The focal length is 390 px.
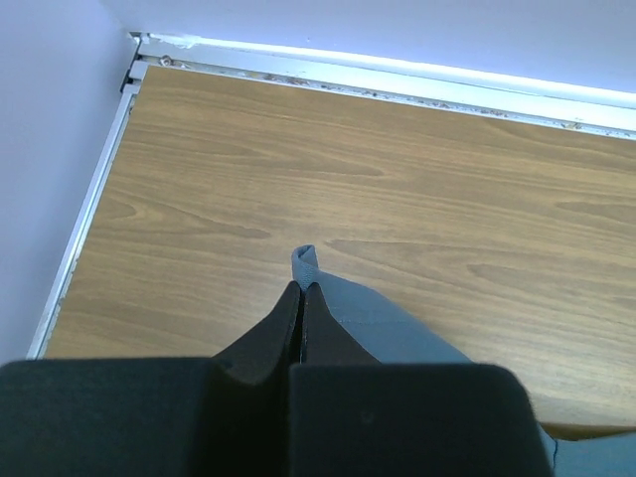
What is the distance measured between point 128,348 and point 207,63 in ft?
0.971

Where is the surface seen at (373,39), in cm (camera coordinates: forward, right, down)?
(35.4, 4.8, -18.8)

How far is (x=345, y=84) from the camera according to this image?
382 mm

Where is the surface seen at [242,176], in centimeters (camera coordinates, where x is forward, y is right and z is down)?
(36.7, -7.4, -6.4)

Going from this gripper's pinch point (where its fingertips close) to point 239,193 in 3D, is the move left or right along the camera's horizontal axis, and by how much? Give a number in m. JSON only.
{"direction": "left", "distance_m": 0.070}

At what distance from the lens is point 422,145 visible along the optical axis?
0.354 meters

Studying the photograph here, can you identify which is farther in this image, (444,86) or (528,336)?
(444,86)

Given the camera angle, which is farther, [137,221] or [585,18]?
[137,221]

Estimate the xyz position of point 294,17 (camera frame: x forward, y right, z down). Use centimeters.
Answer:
(35.2, -2.4, -20.7)

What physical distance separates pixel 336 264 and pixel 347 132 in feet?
0.413

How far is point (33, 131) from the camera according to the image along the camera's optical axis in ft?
1.140

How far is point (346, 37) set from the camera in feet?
1.181

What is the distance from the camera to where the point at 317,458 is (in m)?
0.029

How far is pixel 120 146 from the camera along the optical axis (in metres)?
0.389

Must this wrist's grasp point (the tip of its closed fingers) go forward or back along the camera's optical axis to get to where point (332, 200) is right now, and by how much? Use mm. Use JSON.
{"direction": "forward", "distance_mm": 203}

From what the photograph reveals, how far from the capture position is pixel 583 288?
314 millimetres

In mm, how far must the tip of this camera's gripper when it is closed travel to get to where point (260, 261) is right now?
204

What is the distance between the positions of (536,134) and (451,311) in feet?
0.581

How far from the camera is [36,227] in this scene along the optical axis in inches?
14.32

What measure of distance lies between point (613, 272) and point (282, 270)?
0.901 ft

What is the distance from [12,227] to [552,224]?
471mm

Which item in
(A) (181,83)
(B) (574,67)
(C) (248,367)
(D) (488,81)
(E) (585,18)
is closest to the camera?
(C) (248,367)

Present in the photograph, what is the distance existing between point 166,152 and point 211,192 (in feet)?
0.215

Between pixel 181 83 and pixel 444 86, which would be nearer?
pixel 444 86

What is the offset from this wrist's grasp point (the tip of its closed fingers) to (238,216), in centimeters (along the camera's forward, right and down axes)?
(21.0, -7.1, -4.2)

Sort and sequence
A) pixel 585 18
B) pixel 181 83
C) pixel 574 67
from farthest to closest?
pixel 181 83 > pixel 574 67 > pixel 585 18

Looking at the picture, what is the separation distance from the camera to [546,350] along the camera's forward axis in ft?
1.008
